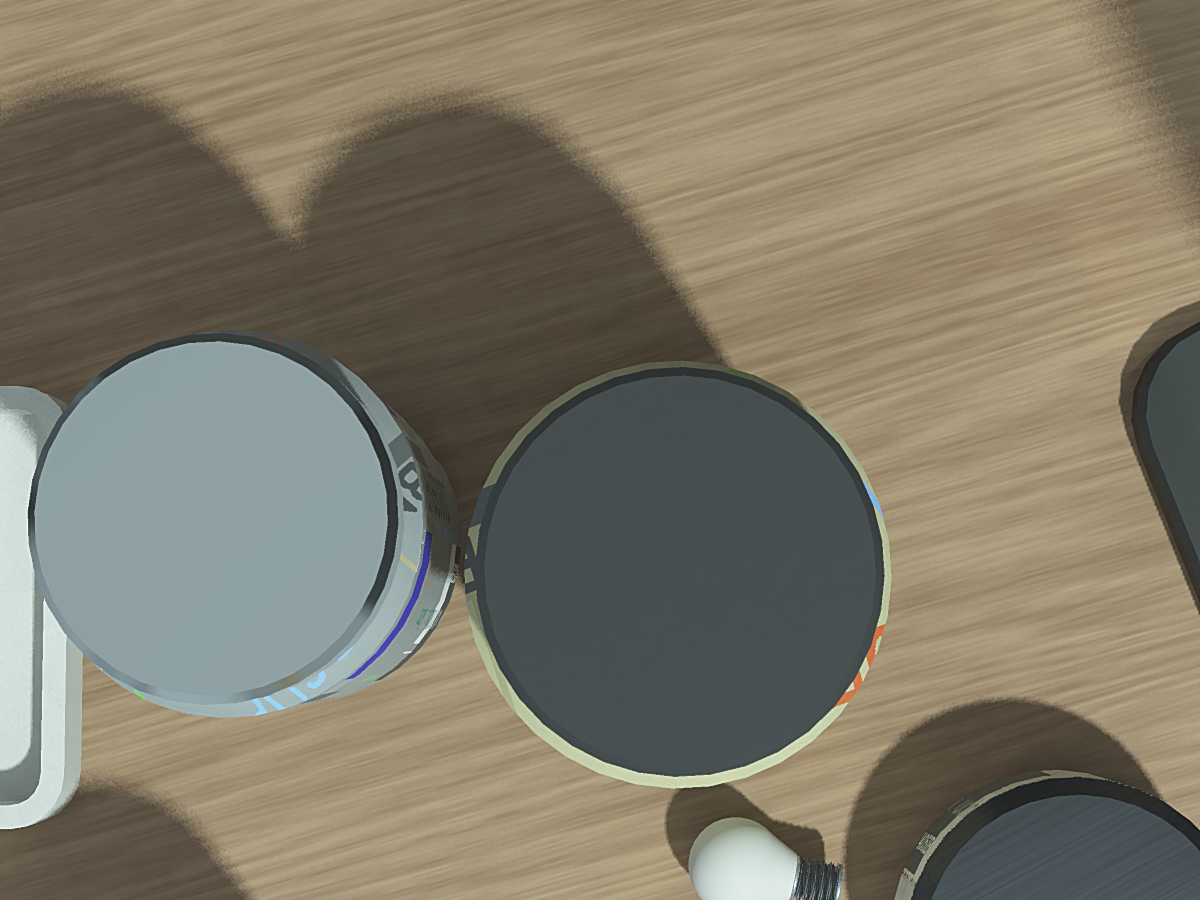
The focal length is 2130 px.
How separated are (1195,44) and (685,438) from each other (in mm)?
228

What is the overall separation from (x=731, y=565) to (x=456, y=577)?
5.62 inches

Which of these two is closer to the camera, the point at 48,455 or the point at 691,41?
the point at 48,455

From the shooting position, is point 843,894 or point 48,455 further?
point 843,894

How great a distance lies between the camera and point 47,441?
17.13 inches

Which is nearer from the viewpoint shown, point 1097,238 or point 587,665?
point 587,665

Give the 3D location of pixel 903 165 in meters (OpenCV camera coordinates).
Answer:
(0.081, -0.076, 0.568)

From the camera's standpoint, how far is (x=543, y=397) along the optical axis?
56.4 cm

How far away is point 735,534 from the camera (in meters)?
0.425

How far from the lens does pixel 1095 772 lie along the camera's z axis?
55.3 cm

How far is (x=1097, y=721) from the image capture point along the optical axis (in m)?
0.555

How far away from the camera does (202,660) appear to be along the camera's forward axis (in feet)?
1.408

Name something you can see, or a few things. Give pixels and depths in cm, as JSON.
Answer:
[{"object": "jar", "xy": [241, 526], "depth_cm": 43.1}]

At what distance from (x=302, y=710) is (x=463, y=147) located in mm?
155

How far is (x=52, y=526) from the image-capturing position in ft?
1.417

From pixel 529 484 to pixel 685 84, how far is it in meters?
0.182

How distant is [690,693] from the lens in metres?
0.422

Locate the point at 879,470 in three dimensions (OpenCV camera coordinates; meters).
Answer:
(0.074, 0.005, 0.561)
